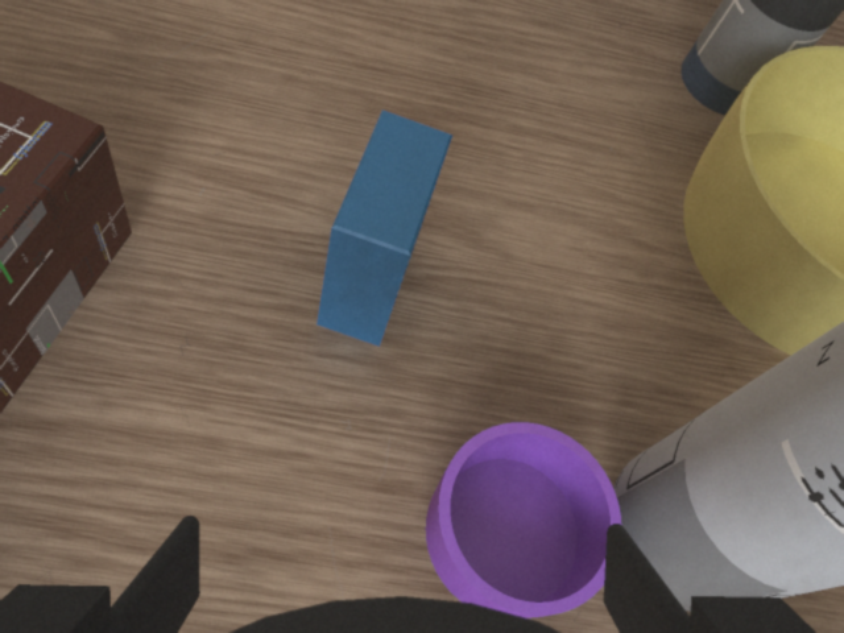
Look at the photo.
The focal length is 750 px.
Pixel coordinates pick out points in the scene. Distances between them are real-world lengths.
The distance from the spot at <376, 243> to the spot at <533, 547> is 4.2 inches.
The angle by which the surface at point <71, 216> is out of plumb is 0 degrees.
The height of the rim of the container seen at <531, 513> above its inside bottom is 0.9 inches.
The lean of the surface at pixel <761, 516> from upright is 0 degrees.
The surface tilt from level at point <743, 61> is 90 degrees.
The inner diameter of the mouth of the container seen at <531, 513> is 1.9 inches.
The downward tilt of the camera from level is 61 degrees.
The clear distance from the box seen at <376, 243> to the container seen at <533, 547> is 1.8 inches.
